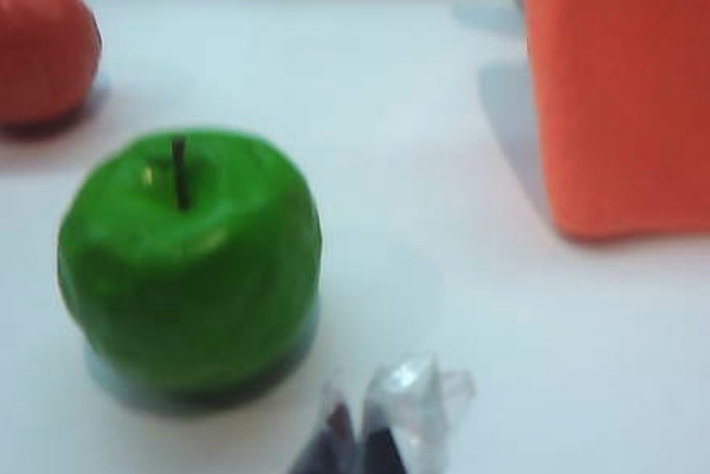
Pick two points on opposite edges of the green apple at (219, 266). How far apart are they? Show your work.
True size ≈ 7.6 cm
Edge pixels: (57, 266), (320, 266)
Size in the image = 320 − 57 = 263 px
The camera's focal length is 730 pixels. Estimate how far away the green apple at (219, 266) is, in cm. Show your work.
Depth = focal length × true size ÷ size in the image = 730 × 7.6 ÷ 263 = 21.1 cm
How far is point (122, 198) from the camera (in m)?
0.218
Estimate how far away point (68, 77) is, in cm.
34.5
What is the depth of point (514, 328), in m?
0.270
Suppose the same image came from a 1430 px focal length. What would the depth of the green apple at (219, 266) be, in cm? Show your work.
Depth = focal length × true size ÷ size in the image = 1430 × 7.6 ÷ 263 = 41.3 cm
